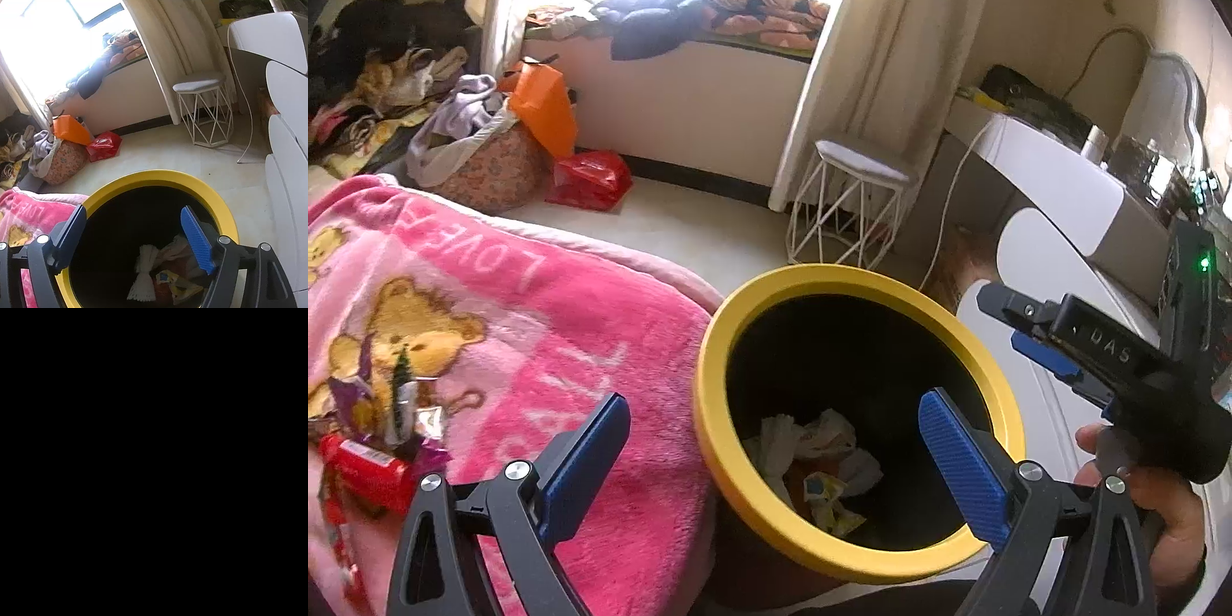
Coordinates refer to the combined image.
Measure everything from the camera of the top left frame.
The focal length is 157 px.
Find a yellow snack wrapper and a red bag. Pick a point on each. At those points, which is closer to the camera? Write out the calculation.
Yellow snack wrapper: pixel (176, 281), depth ≈ 25.8 cm
Red bag: pixel (104, 146), depth ≈ 144.1 cm
Depths: 25.8 < 144.1
Closer: yellow snack wrapper
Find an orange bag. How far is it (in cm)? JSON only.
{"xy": [70, 130], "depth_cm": 139.9}
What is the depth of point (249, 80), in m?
0.760
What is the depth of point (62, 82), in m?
1.730
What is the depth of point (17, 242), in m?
0.327
